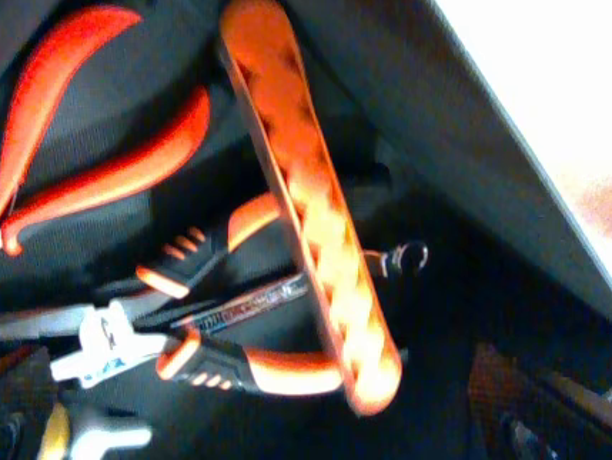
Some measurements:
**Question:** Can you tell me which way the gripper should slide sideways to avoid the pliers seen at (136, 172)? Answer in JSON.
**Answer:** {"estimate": "right"}

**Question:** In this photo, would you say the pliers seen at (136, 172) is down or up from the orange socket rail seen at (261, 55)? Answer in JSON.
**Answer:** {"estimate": "down"}

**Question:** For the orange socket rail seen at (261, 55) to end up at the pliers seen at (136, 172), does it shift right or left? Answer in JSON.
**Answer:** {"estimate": "left"}

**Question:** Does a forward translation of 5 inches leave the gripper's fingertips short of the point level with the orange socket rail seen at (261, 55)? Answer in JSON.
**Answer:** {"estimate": false}

